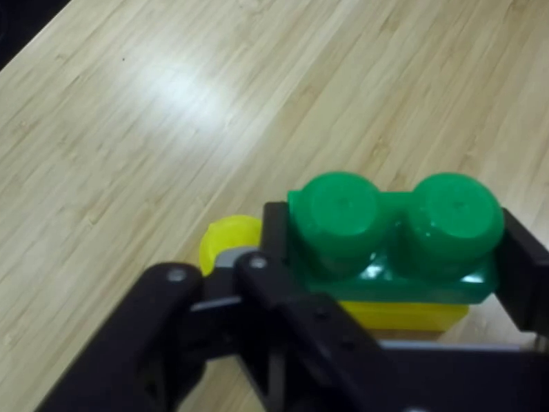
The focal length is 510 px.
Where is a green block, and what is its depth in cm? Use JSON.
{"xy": [385, 246], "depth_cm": 14.7}
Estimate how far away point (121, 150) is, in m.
0.255
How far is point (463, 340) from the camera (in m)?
0.204
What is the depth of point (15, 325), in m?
0.220
